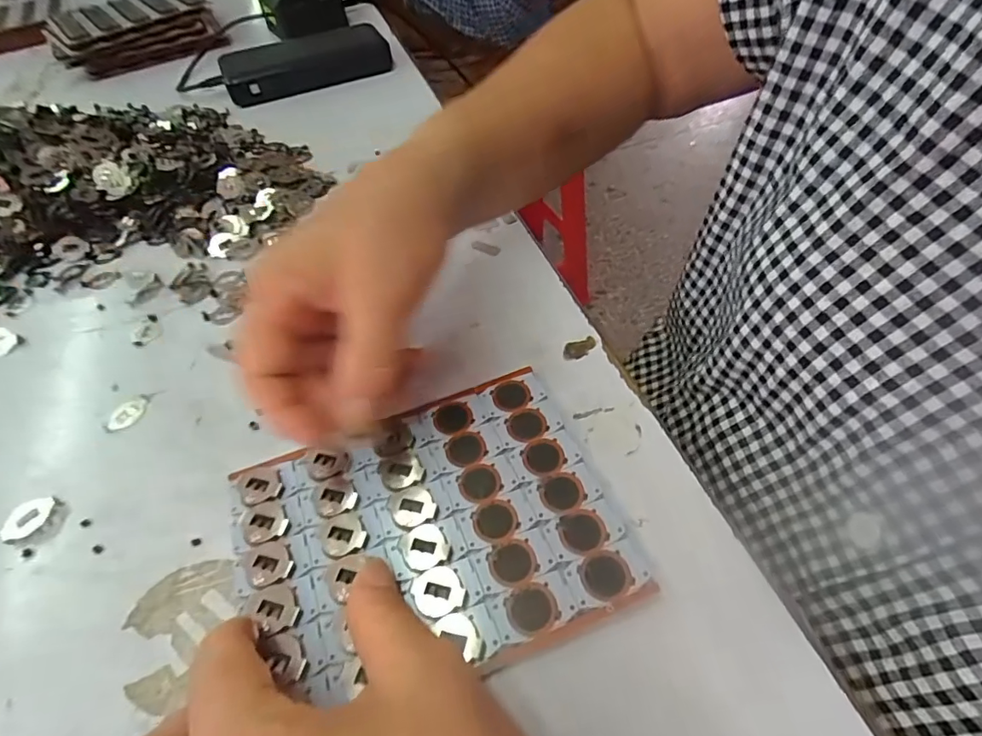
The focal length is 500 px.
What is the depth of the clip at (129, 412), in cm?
25.5
